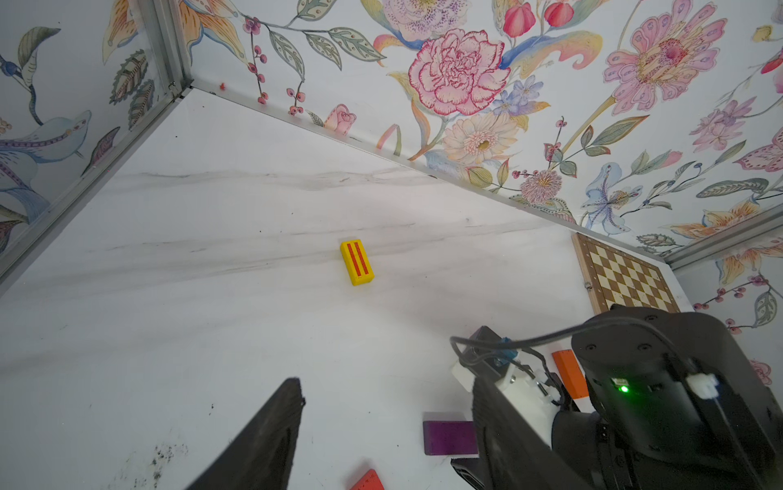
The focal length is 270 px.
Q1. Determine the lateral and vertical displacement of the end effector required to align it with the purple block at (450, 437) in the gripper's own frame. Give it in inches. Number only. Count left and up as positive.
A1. [-2.6, -8.8]

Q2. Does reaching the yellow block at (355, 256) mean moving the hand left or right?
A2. left

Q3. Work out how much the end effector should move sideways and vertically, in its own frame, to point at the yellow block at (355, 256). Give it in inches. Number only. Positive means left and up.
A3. [1.8, -3.9]

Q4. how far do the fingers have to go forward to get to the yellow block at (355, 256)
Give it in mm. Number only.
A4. 260

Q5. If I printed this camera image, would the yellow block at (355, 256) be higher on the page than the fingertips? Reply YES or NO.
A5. YES

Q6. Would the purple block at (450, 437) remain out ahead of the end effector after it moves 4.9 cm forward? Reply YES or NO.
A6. YES

